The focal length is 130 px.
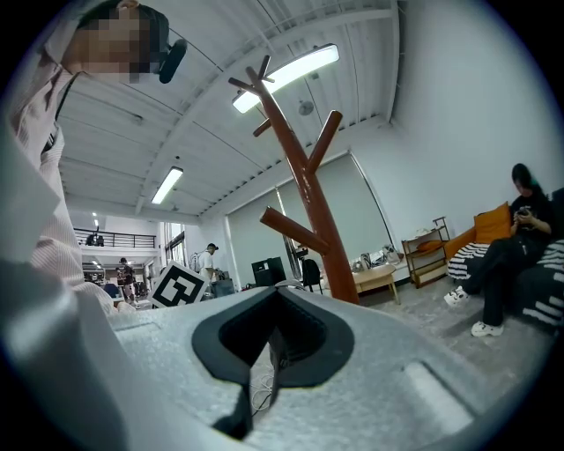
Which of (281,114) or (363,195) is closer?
(281,114)

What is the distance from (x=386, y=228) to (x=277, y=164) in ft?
8.200

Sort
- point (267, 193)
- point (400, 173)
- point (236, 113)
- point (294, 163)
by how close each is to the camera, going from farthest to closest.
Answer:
point (267, 193) > point (400, 173) > point (236, 113) > point (294, 163)

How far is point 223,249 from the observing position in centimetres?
332.2

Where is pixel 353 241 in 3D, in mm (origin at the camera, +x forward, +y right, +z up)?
(2186, 1294, -331)

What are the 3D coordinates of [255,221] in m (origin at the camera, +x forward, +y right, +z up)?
(3.222, -0.632, 0.041)

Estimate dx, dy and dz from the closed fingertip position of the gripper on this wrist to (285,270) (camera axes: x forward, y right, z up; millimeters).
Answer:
(2617, 113, -956)

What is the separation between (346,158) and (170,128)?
3020mm

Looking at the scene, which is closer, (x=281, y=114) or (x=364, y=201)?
(x=281, y=114)

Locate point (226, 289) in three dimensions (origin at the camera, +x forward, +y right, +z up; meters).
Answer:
(2.725, -1.247, -1.505)

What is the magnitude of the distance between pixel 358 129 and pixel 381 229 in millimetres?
1935

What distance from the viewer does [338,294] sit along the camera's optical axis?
145 mm

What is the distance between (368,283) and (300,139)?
2.556 meters

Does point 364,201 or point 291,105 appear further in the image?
point 364,201

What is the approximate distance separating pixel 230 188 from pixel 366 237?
316.2 cm

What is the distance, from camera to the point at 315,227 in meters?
0.174

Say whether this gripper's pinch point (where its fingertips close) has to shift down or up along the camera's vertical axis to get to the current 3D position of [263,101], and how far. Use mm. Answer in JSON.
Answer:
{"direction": "up", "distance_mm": 344}

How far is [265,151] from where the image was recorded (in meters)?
2.317

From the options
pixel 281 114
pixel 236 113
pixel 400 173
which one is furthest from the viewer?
pixel 400 173

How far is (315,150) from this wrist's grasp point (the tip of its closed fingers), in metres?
0.182

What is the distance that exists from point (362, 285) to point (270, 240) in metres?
2.025

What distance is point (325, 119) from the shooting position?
6.150ft

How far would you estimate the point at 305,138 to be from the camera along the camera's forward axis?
224.9 centimetres

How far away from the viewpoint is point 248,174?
2861 mm

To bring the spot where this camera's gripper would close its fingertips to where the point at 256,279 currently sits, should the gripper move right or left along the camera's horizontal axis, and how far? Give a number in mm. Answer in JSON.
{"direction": "left", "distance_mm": 398}

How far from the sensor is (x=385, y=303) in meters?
1.337

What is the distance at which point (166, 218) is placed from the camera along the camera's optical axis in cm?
305.0
